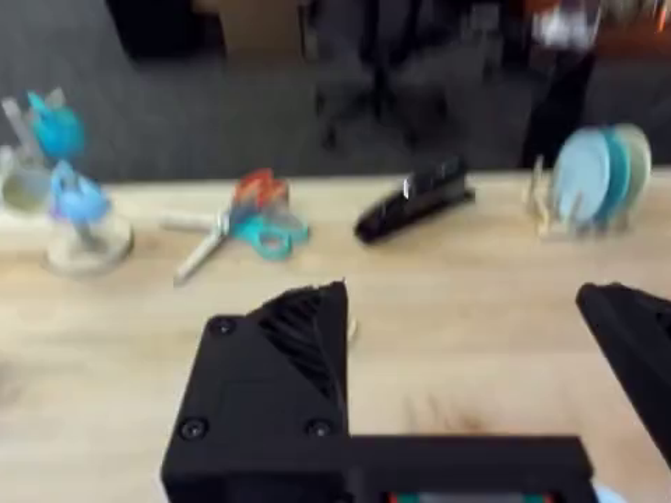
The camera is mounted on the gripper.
Does the camera see the spot at pixel 540,429 from a shorter distance than the spot at pixel 292,176? Format: JSON
Answer:
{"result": true}
When you look at this photo, can you tell me which of the two, the spot at pixel 559,34 or the spot at pixel 137,171, is positioned farther away from the camera that took it? Format: JSON
Answer:
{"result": "spot at pixel 137,171"}
What depth does the camera see the spot at pixel 571,225 at in m? Format: JSON
Answer:
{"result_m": 0.63}
What's the camera's distance to the spot at pixel 401,189 in m? Format: JSON
Answer:
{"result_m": 0.64}
Find the distance between the spot at pixel 487,172 and the camera. In m, please. Format: JSON
Answer:
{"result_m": 2.03}
Distance of the spot at pixel 292,176 relative to the spot at pixel 540,429 in m? Format: JSON
Answer:
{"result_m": 1.66}
